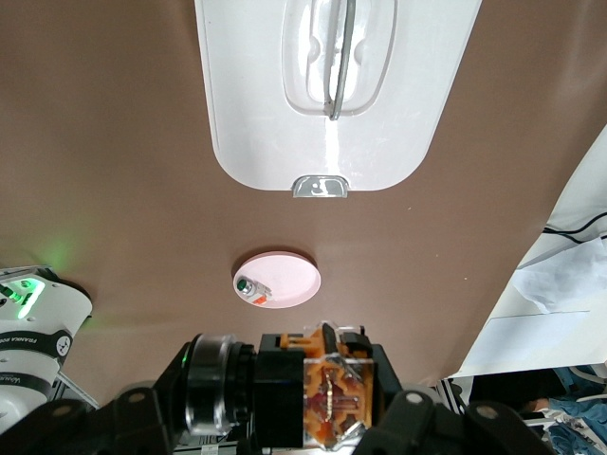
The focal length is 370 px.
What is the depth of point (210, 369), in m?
0.123
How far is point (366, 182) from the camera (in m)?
0.430
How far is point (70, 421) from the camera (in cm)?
10.0
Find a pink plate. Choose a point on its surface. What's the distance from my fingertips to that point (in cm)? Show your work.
Where the fingertips would meet: pixel (283, 370), depth ≈ 16.4 cm
Pink plate: pixel (291, 277), depth ≈ 77.7 cm
Ahead = object depth - fingertip depth = 77.7 - 16.4 = 61.3 cm
Right of the fingertips ≈ -2.1 cm
Down from the fingertips ≈ 3.4 cm
Straight-line distance = √(ahead² + right² + down²) = √(61.3² + (-2.1)² + 3.4²) = 61.4 cm
